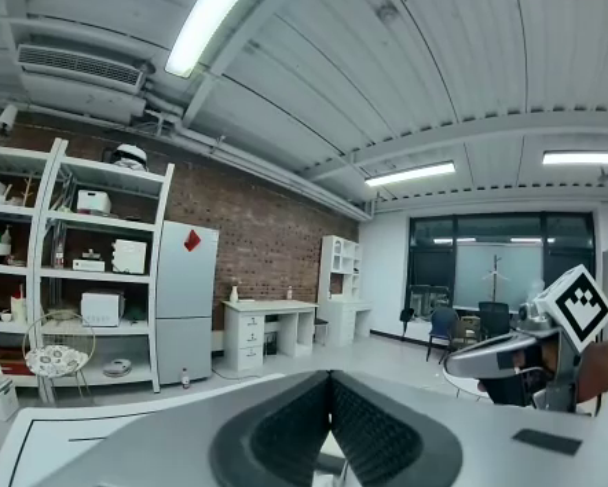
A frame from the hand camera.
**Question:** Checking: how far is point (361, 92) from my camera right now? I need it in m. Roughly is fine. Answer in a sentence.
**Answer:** Looking through the camera, point (361, 92) is about 1.75 m away.

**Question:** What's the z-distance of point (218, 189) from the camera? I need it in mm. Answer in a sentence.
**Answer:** Measured from the camera, point (218, 189) is 2626 mm away.

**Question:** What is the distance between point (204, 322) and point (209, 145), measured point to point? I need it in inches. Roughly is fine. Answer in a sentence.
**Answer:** The distance from point (204, 322) to point (209, 145) is 76 in.

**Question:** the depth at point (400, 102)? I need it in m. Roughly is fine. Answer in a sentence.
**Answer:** From the viewpoint of this photo, point (400, 102) is 1.75 m away.

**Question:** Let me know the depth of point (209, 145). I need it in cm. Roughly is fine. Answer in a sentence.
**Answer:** Along the camera's viewing axis, point (209, 145) is 225 cm out.

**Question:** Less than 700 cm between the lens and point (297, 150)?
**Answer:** Yep.

